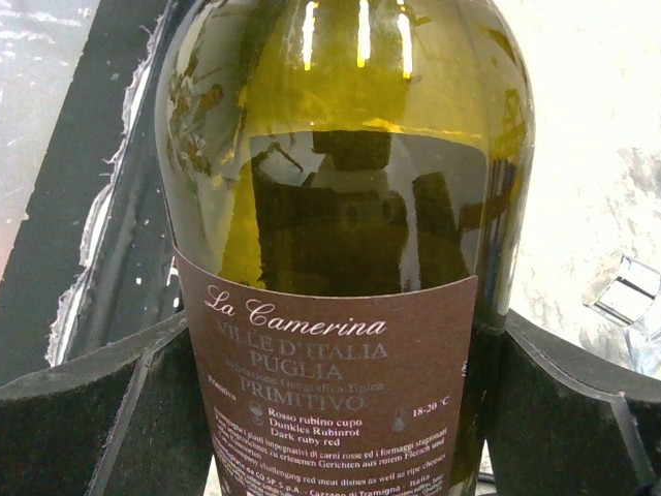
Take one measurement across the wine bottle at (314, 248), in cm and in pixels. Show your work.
Real span ≈ 6.2 cm
Edge pixels: (177, 248), (515, 248)
Apparent span = 515 - 177 = 338 px
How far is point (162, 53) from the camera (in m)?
0.35
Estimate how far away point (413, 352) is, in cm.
7.3
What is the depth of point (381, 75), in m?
0.06
